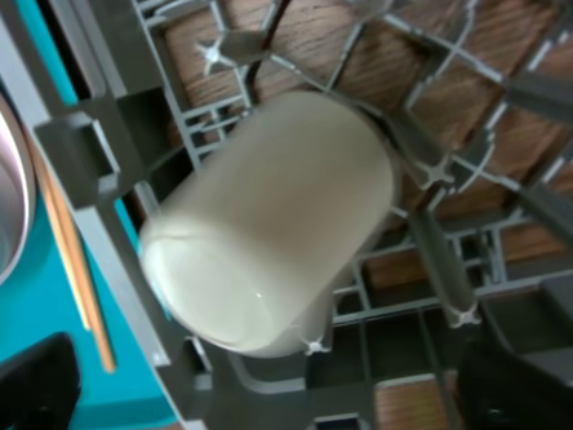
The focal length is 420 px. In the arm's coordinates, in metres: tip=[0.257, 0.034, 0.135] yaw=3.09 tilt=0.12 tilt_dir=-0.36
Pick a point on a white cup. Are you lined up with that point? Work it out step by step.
White cup: pixel (257, 235)
Where the gripper would land: (275, 297)
Offset right in the picture ~ -0.006 m
Offset up in the picture ~ 0.017 m
Picture right, in the arm's axes = (cos(yaw), sin(yaw)) = (cos(3.09), sin(3.09)) = (-0.999, 0.052)
Picture up, in the arm's axes = (-sin(yaw), cos(yaw)) = (-0.052, -0.999)
Move = offset right * picture right + offset up * picture up = -0.006 * (-0.999, 0.052) + 0.017 * (-0.052, -0.999) = (0.005, -0.017) m
New position = tip + move = (0.257, 0.034) + (0.005, -0.017) = (0.262, 0.017) m
Length of the move = sqrt(0.005**2 + (-0.017)**2) = 0.018 m
Lined up (within 0.02 m)? 0.018 < 0.02, so yes
